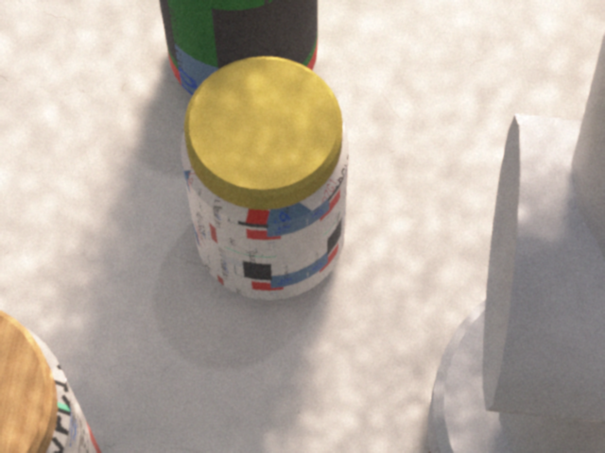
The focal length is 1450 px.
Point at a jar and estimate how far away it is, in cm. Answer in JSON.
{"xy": [267, 176], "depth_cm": 52.2}
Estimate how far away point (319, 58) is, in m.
0.661
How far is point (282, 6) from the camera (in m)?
0.577
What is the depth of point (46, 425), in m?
0.462
